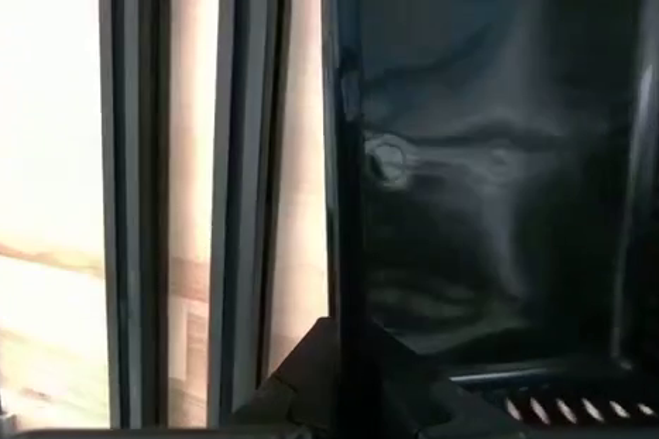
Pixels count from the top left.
In gripper-forward terms, how far away is the black basket near column 565, row 287 from the tips in millimetres? A rough figure will do. About 53 mm
Should the hand be moved left or right to match up with the black basket near column 565, row 287? Right
